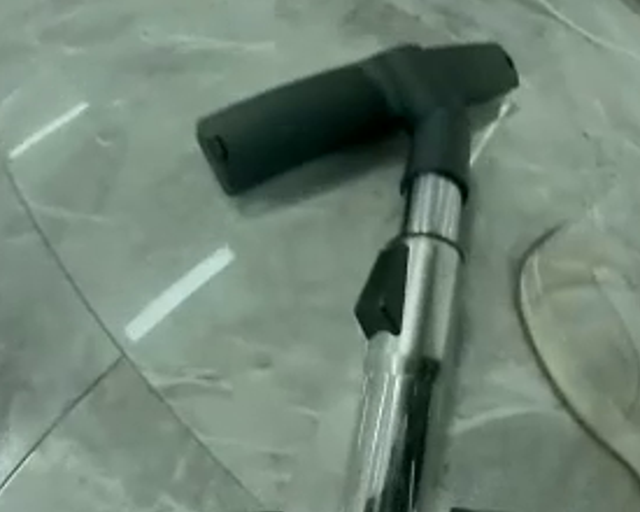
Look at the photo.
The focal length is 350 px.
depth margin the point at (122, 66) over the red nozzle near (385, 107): red nozzle not found
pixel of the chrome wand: (415, 338)
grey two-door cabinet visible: false
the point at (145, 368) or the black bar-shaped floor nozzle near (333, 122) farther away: the black bar-shaped floor nozzle near (333, 122)
